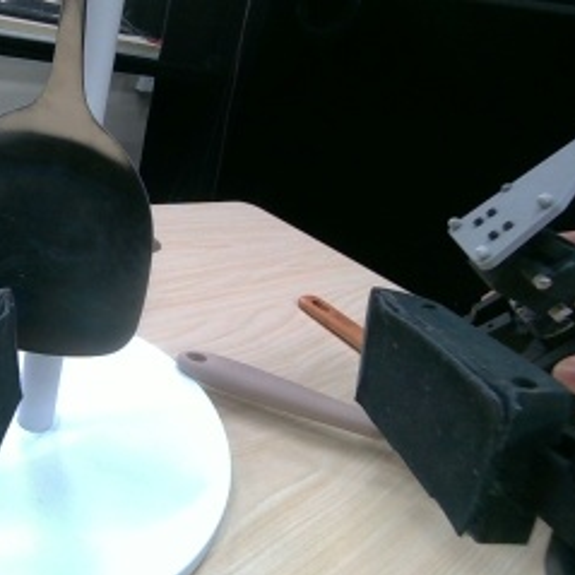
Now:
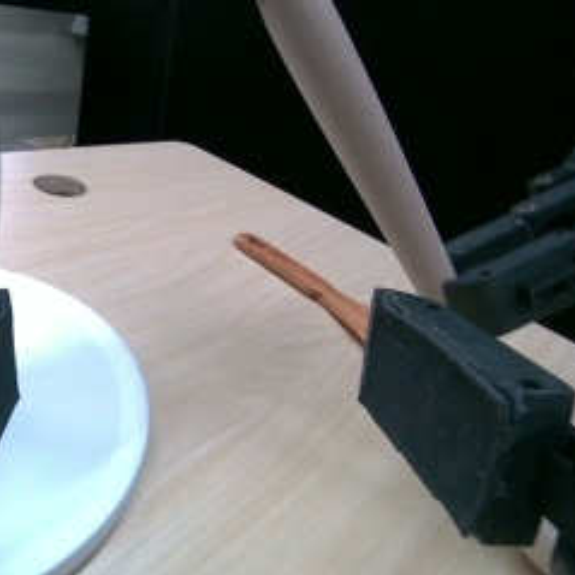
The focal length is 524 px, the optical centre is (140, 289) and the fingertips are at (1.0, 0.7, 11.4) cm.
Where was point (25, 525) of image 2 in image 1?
[128, 555]
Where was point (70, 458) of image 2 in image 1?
[164, 495]
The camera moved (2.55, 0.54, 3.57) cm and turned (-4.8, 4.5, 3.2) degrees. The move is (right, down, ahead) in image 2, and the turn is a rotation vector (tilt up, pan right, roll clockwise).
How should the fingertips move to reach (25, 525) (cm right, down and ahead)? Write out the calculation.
Same point in image 1: (128, 555)
Lens distortion: small
With the camera's turn undone = (128, 555) rotated by (4.8, -4.5, -3.2) degrees = (101, 504)
Shift in x = 101 - 25 = 76 px
Pixels from centre = 101 - 140 = -39 px
Depth = (focal length * move right - pixels from centre * move ahead) / shift = (524 * 2.55 - (-39) * 3.57) / 76 = (1336.2 - (-139.23)) / 76 = 1475.43 / 76 = 19.4 cm
Right of the camera = (x - centre x) * depth / focal length = (25 - 140) * 19.4 / 524 = -4.3 cm
Down from the camera = (y - centre y) * depth / focal length = (525 - 289) * 19.4 / 524 = 8.7 cm
Offset = (right, down, depth) - fingertips = (-4.3, 8.7, 19.4) - (1.0, 0.7, 11.4) = (-5.3, 8.0, 8.0) cm
Would the fingertips close on that exact spot? no
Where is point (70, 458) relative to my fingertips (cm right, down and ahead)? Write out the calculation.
Same point in image 1: (164, 495)
Lens distortion: small
With the camera's turn undone = (164, 495) rotated by (4.8, -4.5, -3.2) degrees = (133, 445)
Shift in x = 133 - 70 = 63 px
Pixels from centre = 133 - 140 = -7 px
Depth = (focal length * move right - pixels from centre * move ahead) / shift = (524 * 2.55 - (-7) * 3.57) / 63 = (1336.2 - (-24.99)) / 63 = 1361.19 / 63 = 21.6 cm
Right of the camera = (x - centre x) * depth / focal length = (70 - 140) * 21.6 / 524 = -2.9 cm
Down from the camera = (y - centre y) * depth / focal length = (458 - 289) * 21.6 / 524 = 7.0 cm
Offset = (right, down, depth) - fingertips = (-2.9, 7.0, 21.6) - (1.0, 0.7, 11.4) = (-3.9, 6.3, 10.2) cm
Would the fingertips close on that exact spot? no
